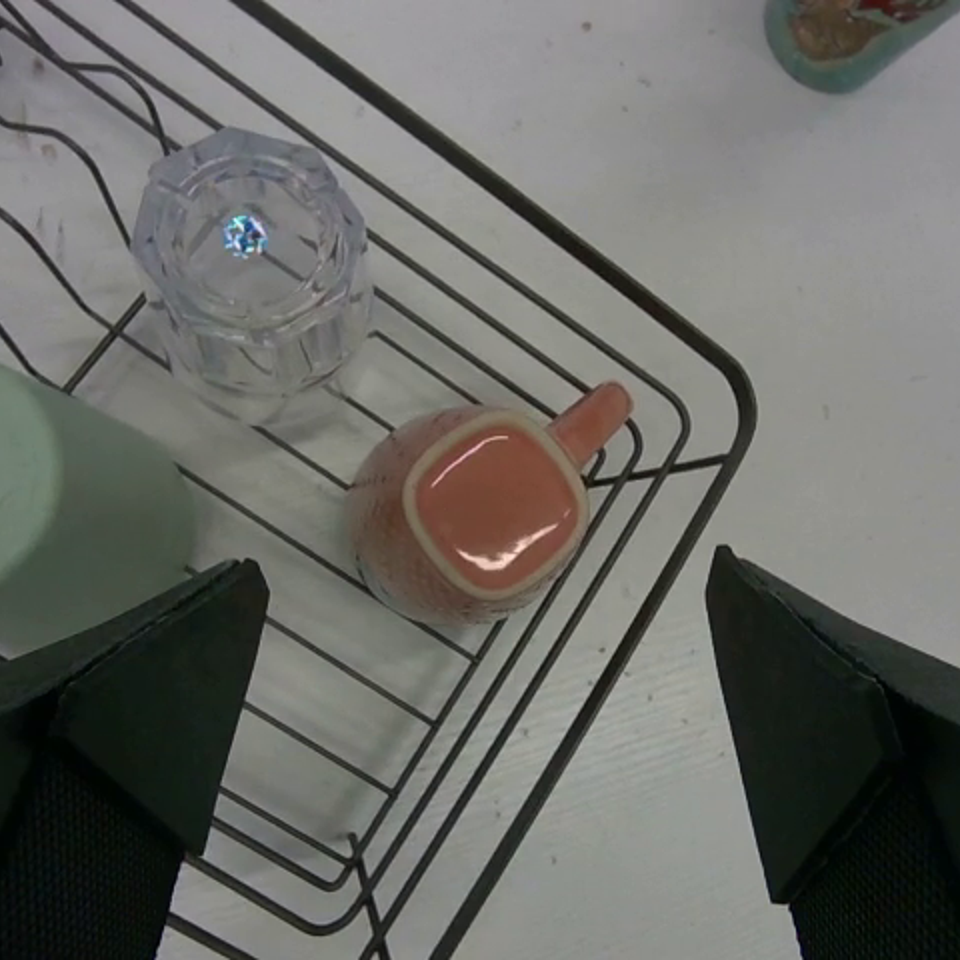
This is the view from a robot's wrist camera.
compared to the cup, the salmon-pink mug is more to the right in this shot.
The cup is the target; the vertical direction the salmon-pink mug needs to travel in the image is up.
